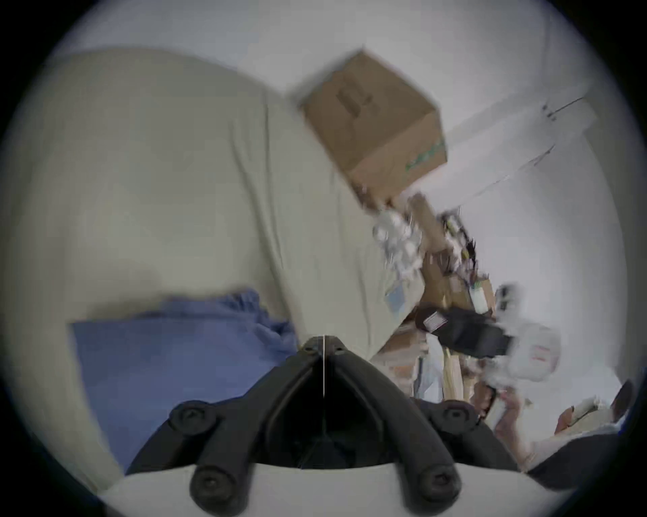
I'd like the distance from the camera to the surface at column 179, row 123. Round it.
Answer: Approximately 25 cm.
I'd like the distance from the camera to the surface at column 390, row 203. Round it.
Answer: Approximately 117 cm.
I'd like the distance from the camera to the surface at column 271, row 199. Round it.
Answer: Approximately 37 cm.
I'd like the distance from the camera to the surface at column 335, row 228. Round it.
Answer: Approximately 51 cm.
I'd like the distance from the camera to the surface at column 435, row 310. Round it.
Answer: Approximately 20 cm.
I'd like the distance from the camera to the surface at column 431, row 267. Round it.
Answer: Approximately 140 cm.
